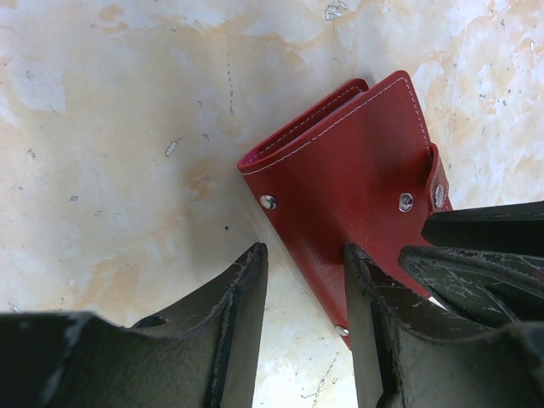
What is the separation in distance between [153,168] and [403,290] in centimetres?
9.2

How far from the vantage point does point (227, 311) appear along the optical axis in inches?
3.24

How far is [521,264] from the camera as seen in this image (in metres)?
0.090

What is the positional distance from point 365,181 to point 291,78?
51mm

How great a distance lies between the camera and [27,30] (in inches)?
4.43

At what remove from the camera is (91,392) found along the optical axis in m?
0.036

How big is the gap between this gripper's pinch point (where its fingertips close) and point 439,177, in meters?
0.067

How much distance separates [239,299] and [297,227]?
0.186ft

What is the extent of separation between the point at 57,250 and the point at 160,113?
56 mm

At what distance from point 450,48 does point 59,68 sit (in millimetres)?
171

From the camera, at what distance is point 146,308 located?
14.0 cm

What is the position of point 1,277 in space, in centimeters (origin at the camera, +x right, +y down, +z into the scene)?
(-8.4, 2.3, 12.1)

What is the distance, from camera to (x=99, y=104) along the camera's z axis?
0.123 meters

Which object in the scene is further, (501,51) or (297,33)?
(501,51)

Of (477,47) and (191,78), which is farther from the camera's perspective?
(477,47)

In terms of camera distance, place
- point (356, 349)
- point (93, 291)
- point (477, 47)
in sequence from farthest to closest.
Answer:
1. point (477, 47)
2. point (93, 291)
3. point (356, 349)

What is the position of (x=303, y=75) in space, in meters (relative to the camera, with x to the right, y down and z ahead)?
(0.013, -0.052, 0.149)

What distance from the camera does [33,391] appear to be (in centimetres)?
3.1

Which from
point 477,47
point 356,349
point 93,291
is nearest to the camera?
point 356,349

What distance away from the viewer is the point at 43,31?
114mm

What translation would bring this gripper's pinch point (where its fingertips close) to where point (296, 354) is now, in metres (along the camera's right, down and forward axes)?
(-0.001, 0.051, 0.023)

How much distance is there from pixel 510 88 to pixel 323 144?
0.144 m

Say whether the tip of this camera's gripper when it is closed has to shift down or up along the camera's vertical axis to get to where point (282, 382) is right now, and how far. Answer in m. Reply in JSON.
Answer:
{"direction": "down", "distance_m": 0.064}

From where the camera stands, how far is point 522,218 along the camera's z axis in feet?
0.348

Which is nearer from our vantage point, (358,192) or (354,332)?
(354,332)

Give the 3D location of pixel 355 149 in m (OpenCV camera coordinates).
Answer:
(0.033, -0.021, 0.140)

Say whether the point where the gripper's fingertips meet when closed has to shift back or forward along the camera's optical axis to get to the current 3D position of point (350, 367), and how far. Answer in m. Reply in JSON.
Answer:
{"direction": "forward", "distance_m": 0.039}
